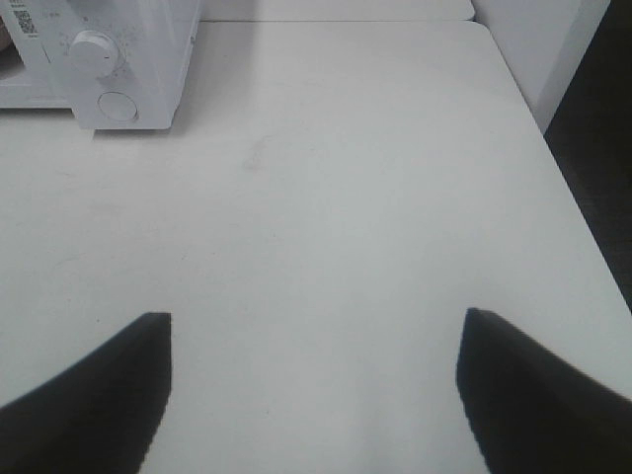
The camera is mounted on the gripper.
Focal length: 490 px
| the microwave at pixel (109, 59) lateral side vs the fingertips | left |
| the microwave depth along approach from the jaw tips (millimetres) | 353 |
